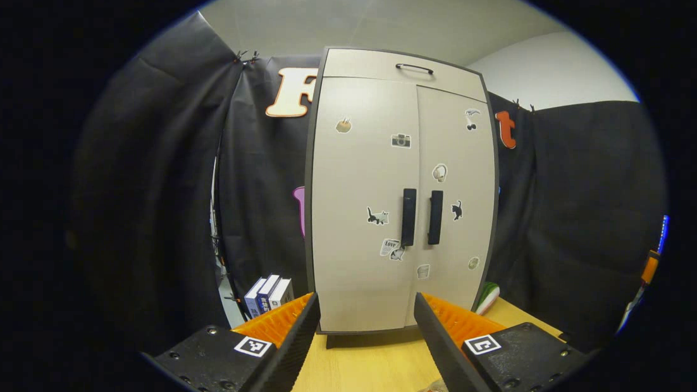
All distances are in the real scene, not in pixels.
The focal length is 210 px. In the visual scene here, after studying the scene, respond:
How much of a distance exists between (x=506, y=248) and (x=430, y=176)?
933mm

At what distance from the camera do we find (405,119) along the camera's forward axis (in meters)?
0.45

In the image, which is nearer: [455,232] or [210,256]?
[455,232]

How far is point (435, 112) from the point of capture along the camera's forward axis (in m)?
0.45

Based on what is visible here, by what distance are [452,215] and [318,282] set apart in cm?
38.6

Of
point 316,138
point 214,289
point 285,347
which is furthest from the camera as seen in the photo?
point 214,289

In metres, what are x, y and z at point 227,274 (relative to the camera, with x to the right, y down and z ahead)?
(-0.537, 0.373, 0.703)

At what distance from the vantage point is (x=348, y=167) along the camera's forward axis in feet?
1.45

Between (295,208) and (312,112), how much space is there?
1.512ft

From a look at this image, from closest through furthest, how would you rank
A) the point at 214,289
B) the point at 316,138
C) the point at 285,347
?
the point at 285,347
the point at 316,138
the point at 214,289

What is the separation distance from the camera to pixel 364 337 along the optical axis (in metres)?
0.56

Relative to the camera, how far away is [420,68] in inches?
17.81

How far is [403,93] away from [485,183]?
35.2 centimetres

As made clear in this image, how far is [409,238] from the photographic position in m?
0.43

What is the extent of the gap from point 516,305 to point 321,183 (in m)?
1.50

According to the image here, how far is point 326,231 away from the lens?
44.4 cm

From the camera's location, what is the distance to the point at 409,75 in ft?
1.51

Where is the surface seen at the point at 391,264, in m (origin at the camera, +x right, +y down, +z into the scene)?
(0.103, 0.189, 0.455)

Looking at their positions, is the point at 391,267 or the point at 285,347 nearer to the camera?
the point at 285,347

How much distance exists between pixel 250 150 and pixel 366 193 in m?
0.56

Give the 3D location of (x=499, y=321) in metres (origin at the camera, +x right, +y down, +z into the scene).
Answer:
(0.609, 0.580, 0.494)

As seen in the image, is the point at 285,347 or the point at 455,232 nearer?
the point at 285,347

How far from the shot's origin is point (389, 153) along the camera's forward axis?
446mm
